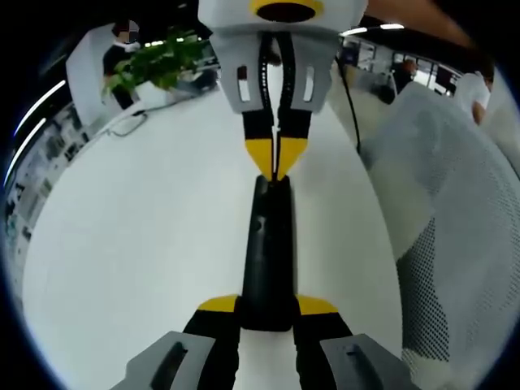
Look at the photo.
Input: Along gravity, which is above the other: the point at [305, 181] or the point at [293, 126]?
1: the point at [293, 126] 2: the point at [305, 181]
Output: 1
